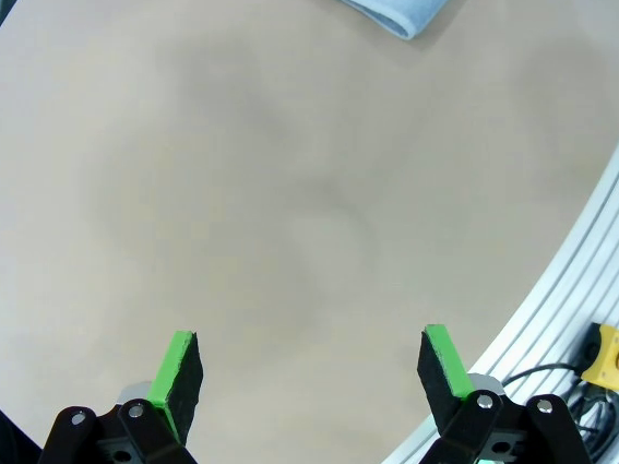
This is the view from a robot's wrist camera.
Which one is closer up, the spot at (521, 373) or the spot at (75, 356)? -> The spot at (75, 356).
Can you tell how far the spot at (27, 28) is from the camera? (in mm) No need to be exact. Write numbers in words. -> Two hundred ninety-seven millimetres.
Straight-line distance, the spot at (521, 373) to the spot at (607, 50)? (in mm) No need to be exact. Write numbers in words. -> Four hundred seven millimetres.
Estimate the camera's range to the spot at (346, 88). (in mm) No need to be exact. Write numbers in words. -> Two hundred ninety-seven millimetres.
the camera and the spot at (607, 50) more than 150 millimetres apart? -> Yes.
Compute the depth of the spot at (268, 19) in camera coordinates. (in mm) No need to be exact. Write numbers in words. -> Two hundred ninety-three millimetres.
Could you check if the spot at (498, 283) is closer to the camera than 540 millimetres? -> Yes.
Could you work out the distance between the spot at (27, 28) and the spot at (75, 356)? (in mm) No need to be exact. Write numbers in words. -> Three hundred forty millimetres.
